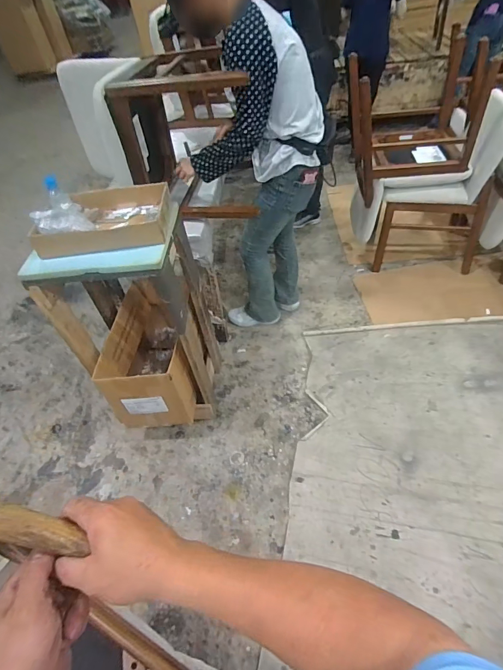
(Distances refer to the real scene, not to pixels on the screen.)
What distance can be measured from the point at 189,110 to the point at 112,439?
71.72 inches

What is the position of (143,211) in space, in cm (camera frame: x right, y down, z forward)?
(-34.7, -39.6, 119.6)

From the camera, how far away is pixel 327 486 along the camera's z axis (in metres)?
1.37

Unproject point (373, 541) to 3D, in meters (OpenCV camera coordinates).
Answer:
(0.406, 0.685, 1.226)

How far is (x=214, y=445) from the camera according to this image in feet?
5.05

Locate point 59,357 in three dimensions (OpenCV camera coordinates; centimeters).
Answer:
(-99.4, 11.6, 194.2)

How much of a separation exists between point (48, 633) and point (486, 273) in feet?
7.61

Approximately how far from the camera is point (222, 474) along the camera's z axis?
4.747 feet

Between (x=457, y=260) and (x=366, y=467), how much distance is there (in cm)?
144.2

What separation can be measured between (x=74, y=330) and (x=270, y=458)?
86.6cm

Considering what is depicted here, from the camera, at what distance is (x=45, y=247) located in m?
1.05

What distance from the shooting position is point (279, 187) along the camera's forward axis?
137.4 cm

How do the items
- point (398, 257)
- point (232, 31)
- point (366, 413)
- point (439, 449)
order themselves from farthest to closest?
1. point (398, 257)
2. point (366, 413)
3. point (439, 449)
4. point (232, 31)

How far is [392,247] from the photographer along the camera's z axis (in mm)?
2183

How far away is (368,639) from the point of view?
0.27 m

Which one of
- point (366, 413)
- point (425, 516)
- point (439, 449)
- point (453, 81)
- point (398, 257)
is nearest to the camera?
point (425, 516)

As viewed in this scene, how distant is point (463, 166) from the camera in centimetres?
167.4

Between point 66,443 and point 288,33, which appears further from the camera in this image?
point 66,443

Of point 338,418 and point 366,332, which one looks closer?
point 338,418

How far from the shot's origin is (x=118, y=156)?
127.4 centimetres

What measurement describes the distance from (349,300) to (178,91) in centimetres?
146.9

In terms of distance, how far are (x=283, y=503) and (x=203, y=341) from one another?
71.8cm

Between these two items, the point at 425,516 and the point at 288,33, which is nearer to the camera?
the point at 288,33
